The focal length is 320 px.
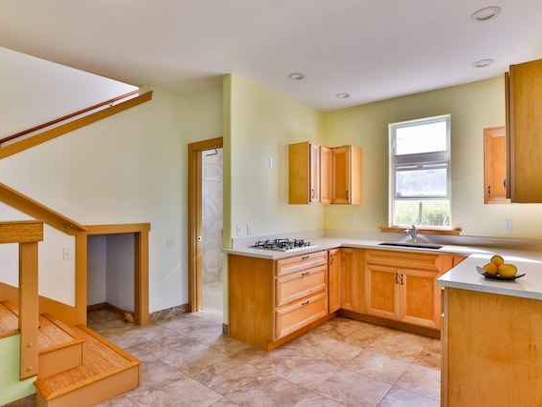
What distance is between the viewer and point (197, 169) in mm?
4149

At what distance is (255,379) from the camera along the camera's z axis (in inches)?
98.9

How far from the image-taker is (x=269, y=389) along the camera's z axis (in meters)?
2.38

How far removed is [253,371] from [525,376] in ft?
5.92

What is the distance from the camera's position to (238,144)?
11.3 feet

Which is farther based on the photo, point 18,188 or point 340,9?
point 18,188

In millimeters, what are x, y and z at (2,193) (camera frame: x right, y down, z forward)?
(-2192, -78, 2626)

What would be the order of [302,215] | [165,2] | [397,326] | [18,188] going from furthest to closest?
[302,215]
[397,326]
[18,188]
[165,2]

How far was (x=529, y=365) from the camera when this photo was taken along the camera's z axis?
174 centimetres

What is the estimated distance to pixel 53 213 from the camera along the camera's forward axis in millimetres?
2891

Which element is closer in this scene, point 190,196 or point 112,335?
point 112,335

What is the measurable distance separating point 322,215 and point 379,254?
134 centimetres

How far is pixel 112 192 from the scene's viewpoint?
3.51m

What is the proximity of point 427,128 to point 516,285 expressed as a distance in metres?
2.64

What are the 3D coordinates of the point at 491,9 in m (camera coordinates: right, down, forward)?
(1.52, -1.34, 2.25)

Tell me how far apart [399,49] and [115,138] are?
2.97m

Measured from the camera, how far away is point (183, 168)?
162 inches

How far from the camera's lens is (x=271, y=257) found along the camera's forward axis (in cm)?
295

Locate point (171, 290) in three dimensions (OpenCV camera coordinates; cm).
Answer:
(-122, 107, 399)

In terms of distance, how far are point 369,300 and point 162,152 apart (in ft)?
9.79

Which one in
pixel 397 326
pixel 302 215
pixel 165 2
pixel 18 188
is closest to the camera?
pixel 165 2

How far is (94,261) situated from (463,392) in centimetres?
422

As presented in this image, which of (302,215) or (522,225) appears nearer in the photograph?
(522,225)
